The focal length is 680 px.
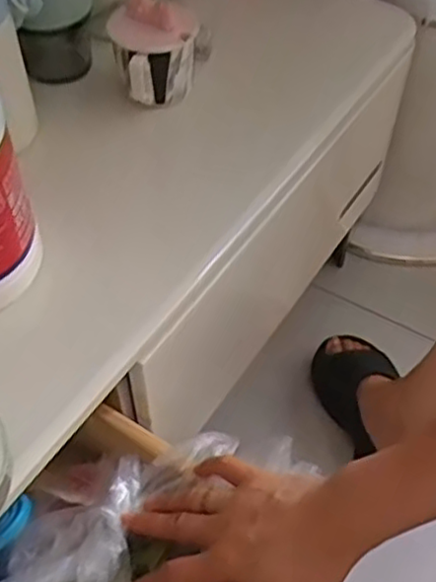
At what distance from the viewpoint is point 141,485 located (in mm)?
492

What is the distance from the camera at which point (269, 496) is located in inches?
16.30

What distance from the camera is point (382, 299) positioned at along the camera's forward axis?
1065 millimetres

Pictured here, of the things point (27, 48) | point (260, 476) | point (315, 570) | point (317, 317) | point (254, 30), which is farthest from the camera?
point (317, 317)

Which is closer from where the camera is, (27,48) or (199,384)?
(27,48)

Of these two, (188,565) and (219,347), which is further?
(219,347)

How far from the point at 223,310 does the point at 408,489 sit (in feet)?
1.977

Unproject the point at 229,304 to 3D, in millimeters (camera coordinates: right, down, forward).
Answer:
(16, 19, 960)

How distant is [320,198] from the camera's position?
105.4 centimetres

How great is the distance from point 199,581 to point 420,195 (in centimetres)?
93.7

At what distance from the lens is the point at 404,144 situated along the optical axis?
1.069 metres

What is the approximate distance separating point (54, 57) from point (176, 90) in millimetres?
127

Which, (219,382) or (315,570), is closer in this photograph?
(315,570)

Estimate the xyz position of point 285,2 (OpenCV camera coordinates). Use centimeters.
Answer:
(8.6, -36.2, 88.6)

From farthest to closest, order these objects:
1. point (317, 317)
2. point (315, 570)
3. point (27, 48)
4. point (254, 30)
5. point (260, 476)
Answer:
point (317, 317) → point (254, 30) → point (27, 48) → point (260, 476) → point (315, 570)

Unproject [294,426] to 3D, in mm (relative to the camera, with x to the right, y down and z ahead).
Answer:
(100, 178, 881)

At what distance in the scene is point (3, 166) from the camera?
445 mm

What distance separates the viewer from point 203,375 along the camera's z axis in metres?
0.997

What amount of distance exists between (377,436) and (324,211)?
40.1cm

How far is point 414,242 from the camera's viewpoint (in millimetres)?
1142

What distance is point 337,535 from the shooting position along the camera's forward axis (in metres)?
0.376

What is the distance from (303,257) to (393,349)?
0.643 ft

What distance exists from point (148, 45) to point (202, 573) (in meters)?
0.443
